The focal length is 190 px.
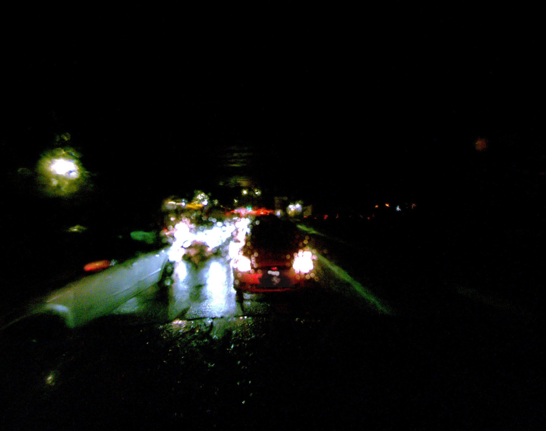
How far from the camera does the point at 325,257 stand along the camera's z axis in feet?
22.1

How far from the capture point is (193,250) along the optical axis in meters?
8.08

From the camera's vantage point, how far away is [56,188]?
1064cm

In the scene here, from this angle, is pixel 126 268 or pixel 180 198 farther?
pixel 180 198

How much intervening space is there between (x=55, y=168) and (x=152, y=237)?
38.9ft

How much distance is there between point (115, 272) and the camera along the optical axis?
9.49ft

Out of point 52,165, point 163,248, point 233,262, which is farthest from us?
point 52,165

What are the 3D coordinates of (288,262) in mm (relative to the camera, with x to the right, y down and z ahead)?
(275, 856, 3633)

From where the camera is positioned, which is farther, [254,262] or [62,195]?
[62,195]

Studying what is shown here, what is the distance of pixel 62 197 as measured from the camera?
10.9 m

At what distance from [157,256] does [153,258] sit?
13 centimetres

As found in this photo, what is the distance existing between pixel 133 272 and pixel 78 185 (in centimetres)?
1335

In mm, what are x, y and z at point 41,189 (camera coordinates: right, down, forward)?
(-12018, -1448, 9915)

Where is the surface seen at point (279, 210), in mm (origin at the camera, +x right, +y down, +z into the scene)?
(1351, -1925, 49803)

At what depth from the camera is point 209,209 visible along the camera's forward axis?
17306 millimetres

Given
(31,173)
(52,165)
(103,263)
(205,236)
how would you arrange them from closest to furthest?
(103,263), (205,236), (31,173), (52,165)

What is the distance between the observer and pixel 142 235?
402cm

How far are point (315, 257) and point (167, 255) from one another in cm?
481

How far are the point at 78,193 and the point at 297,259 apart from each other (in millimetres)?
15121

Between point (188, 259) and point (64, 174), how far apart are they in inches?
393

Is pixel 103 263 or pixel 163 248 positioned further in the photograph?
pixel 163 248

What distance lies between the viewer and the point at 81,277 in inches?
94.0

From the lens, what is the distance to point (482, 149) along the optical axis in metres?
2.74
